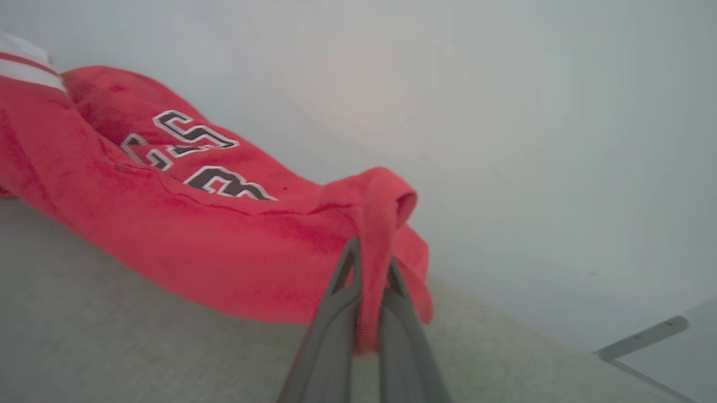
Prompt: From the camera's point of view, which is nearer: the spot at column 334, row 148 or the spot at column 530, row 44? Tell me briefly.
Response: The spot at column 530, row 44, I think.

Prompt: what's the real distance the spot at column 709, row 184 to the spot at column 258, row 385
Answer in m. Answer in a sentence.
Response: The distance is about 0.359 meters.

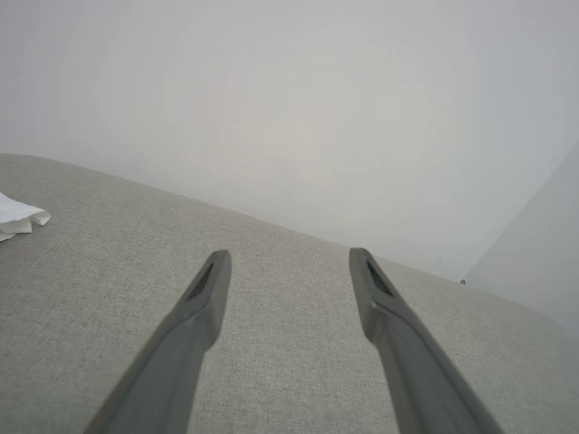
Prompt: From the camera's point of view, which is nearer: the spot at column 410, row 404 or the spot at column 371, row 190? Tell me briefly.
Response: The spot at column 410, row 404, I think.

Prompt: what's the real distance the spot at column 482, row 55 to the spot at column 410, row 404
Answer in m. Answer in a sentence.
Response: The distance is about 0.629 meters.

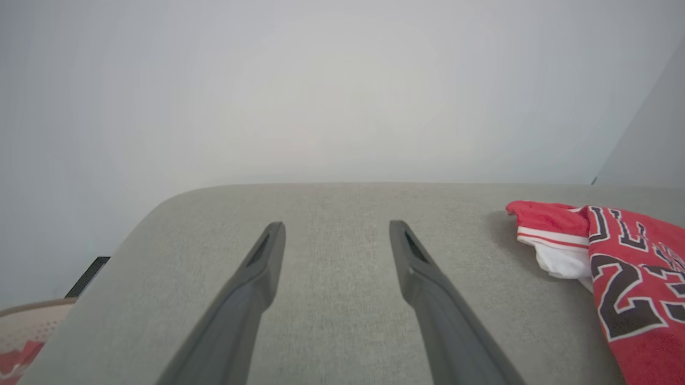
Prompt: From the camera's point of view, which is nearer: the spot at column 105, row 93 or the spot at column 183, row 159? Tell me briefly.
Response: The spot at column 105, row 93, I think.

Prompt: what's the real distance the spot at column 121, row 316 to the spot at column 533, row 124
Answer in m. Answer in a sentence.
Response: The distance is about 0.760 meters.

